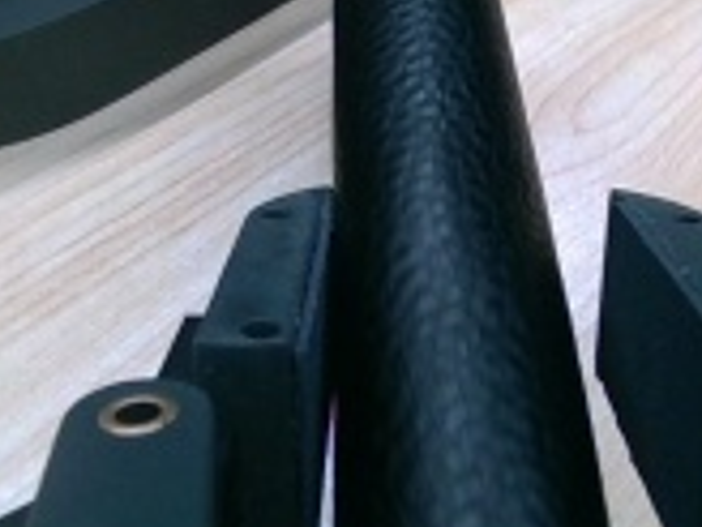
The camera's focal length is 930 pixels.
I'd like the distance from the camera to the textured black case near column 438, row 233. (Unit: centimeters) 9.2 centimeters, roughly.
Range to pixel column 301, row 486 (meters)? It's roughly 0.078 meters from the lens.
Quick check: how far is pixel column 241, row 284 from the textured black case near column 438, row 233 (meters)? approx 0.021 meters
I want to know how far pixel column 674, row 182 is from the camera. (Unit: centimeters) Roughly 21.6 centimeters from the viewpoint.
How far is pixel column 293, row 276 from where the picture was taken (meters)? Close to 0.085 meters.
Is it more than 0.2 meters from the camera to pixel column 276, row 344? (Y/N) N.
